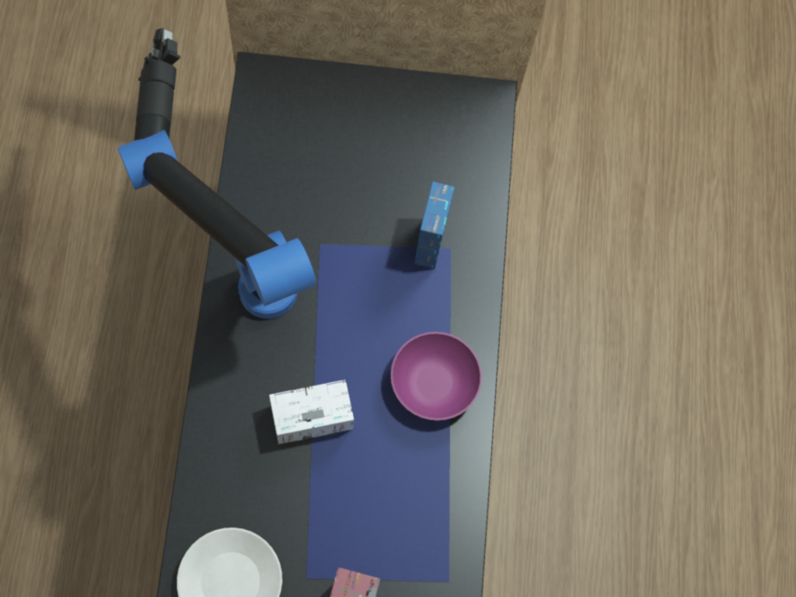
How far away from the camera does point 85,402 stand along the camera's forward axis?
2.793 meters

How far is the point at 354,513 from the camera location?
2.095m

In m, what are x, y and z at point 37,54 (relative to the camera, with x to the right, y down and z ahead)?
(-0.859, -0.583, 3.061)

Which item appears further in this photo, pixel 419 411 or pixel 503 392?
pixel 503 392

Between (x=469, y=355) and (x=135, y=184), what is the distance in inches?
24.46

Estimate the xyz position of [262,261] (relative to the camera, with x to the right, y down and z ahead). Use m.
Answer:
(-0.197, -0.054, 1.861)

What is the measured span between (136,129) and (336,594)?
83.1cm

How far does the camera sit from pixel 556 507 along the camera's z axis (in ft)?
9.091

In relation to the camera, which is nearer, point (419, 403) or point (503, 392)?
point (419, 403)

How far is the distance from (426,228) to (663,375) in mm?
1003

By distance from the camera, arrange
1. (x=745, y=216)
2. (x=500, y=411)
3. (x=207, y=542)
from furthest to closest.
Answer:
(x=745, y=216) > (x=500, y=411) > (x=207, y=542)

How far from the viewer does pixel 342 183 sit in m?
2.286

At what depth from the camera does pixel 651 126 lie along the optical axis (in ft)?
10.111

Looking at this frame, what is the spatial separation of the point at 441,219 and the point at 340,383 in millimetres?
315

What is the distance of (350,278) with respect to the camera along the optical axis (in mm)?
2227

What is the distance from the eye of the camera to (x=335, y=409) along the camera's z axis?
2.078 meters

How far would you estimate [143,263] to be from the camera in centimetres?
290.4
